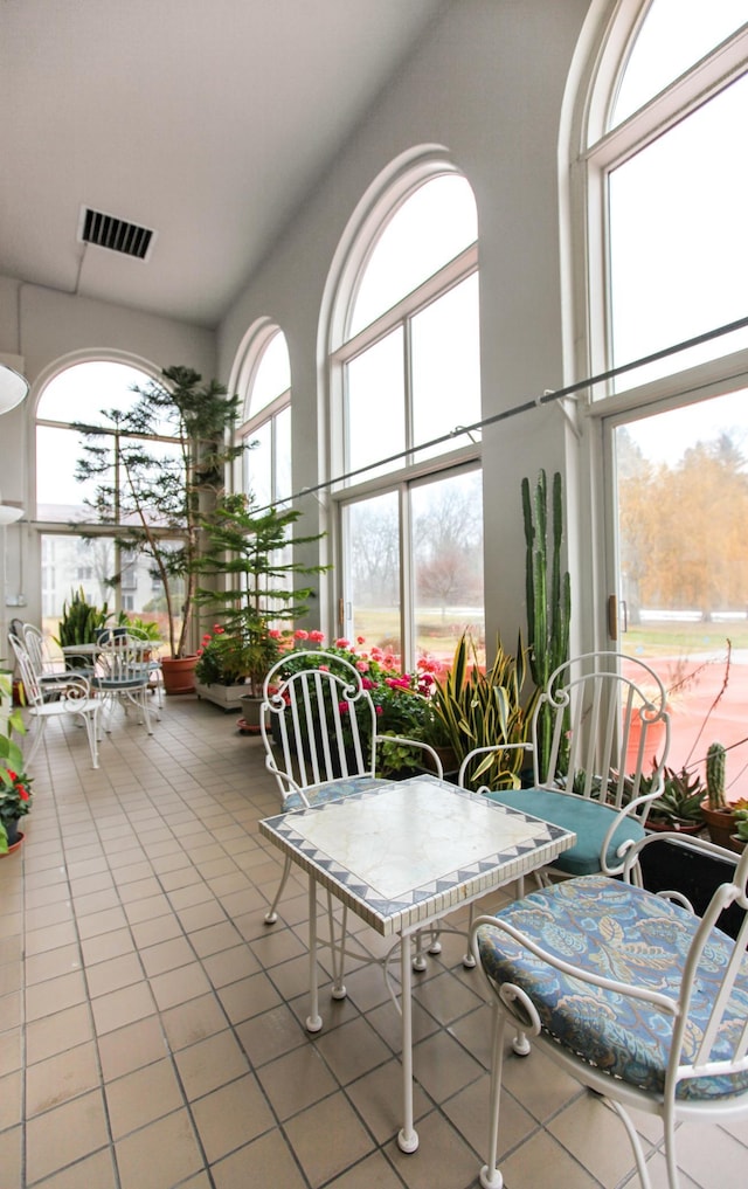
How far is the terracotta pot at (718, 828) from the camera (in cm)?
179.5
